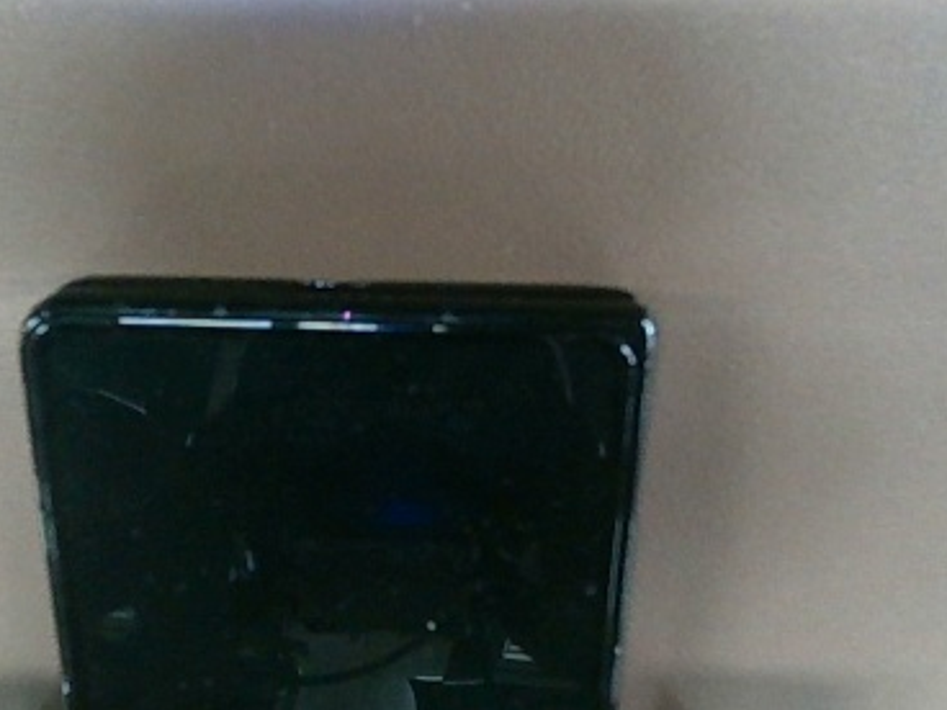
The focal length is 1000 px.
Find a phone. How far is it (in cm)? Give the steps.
Pixel: (338, 502)
Opposite edges: (60, 640), (618, 640)
Size in pixels = 618 - 60 = 558 px
Physical size ≈ 6.9 cm
Depth = focal length × physical size / size in pixels = 1000 × 6.9 / 558 = 12.4 cm
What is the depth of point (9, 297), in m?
0.12
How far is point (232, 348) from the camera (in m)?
0.11
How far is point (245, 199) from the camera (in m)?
0.11
